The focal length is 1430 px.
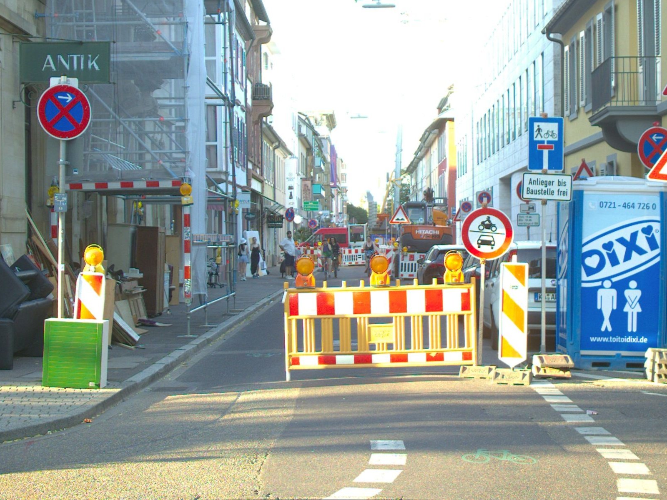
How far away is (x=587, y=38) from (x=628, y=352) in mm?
24620

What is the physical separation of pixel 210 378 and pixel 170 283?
1112 centimetres

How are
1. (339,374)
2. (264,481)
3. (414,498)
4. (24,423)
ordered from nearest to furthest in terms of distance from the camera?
(414,498)
(264,481)
(24,423)
(339,374)

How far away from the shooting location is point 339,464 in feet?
31.8

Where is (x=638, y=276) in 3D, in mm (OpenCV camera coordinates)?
(3585, 302, 16850)

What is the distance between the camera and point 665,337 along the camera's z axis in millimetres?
16889

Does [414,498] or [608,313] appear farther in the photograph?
[608,313]

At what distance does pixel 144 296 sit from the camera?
24.8m

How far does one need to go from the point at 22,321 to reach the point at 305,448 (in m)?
7.13

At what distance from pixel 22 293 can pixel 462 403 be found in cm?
608

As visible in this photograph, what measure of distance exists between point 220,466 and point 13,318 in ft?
25.6

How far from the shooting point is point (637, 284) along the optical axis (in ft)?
55.3

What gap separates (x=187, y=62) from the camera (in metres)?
22.5

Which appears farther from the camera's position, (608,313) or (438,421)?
(608,313)

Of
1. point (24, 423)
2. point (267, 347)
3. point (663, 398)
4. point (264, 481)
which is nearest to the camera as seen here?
point (264, 481)

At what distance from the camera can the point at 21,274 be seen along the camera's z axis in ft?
55.4

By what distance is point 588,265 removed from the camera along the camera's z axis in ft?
55.5

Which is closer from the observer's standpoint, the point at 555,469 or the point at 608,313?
the point at 555,469

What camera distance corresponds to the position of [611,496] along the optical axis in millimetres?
8672

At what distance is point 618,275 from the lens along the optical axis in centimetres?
1685

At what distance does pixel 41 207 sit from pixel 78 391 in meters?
7.88

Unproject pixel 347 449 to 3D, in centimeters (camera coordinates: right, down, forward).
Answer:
(10, 144, 1035)

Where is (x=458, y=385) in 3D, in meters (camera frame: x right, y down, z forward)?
(1.34, 1.44, 15.27)
